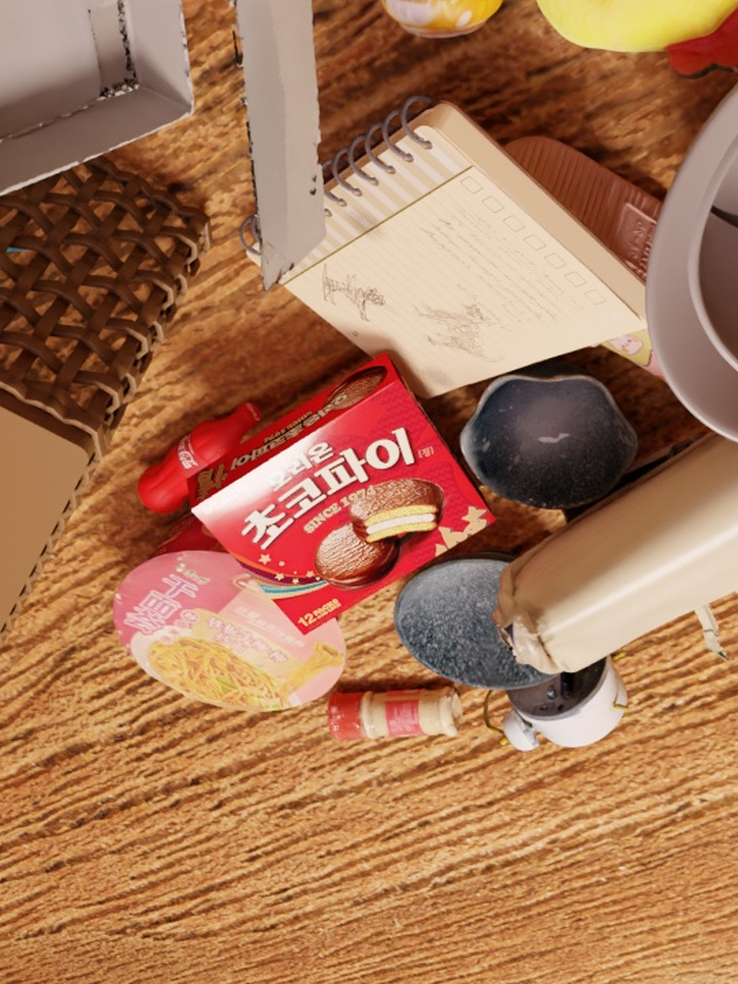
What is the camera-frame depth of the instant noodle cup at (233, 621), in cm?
95.7
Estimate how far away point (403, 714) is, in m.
1.021
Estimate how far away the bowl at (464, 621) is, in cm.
91.9
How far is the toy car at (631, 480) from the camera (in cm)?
83.5
